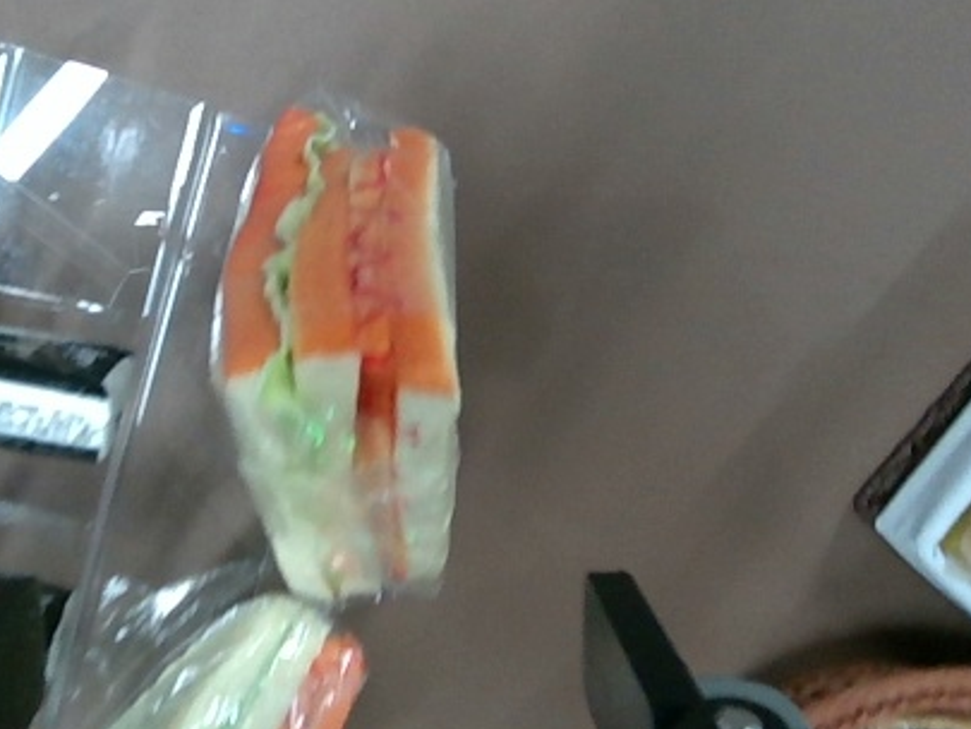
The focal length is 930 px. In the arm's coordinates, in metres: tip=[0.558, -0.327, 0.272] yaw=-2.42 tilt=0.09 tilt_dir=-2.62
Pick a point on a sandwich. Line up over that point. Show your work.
Sandwich: at (334, 324)
Going straight down, the gripper lands at: (316, 466)
Gap right in the image ≈ 0.005 m
Gap up in the image ≈ 0.037 m
Image right, in the arm's axes = (cos(yaw), sin(yaw)) = (cos(-2.42), sin(-2.42)) = (-0.751, -0.661)
Image up, in the arm's axes = (-sin(yaw), cos(yaw)) = (0.661, -0.751)
Move = gap right × image right + gap up × image up = 0.005 × (-0.751, -0.661) + 0.037 × (0.661, -0.751) = (0.021, -0.031) m
Goal = tip + move = (0.558, -0.327) + (0.021, -0.031) = (0.579, -0.358) m
Distance to move = √(0.021² + (-0.031)²) = 0.037 m
Lined up before moving (within 0.02 m)? 0.037 ≥ 0.02, so no
